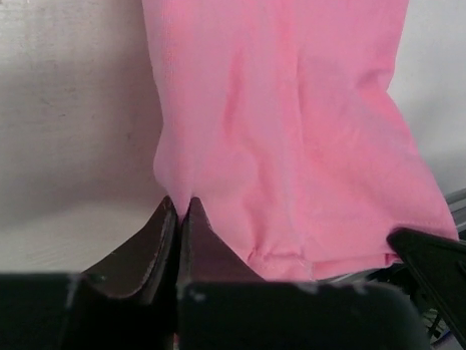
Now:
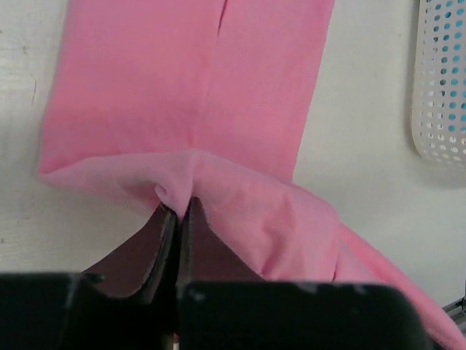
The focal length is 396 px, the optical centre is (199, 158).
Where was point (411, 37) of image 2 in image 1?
out of view
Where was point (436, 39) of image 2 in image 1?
out of view
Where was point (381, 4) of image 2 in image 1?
out of view
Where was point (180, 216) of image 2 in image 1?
on the gripper
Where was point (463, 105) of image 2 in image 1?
out of view
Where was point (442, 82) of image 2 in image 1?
out of view
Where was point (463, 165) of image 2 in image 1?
out of view
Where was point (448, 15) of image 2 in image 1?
out of view
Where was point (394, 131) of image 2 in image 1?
out of view
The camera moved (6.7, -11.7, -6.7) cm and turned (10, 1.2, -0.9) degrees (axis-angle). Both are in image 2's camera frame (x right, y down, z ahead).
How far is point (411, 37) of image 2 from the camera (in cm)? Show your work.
Match in image 1: out of view, so can't triangulate
Estimated depth: about 44.1 cm
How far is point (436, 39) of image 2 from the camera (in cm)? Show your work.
Match in image 1: out of view, so can't triangulate
Estimated depth: about 41.1 cm
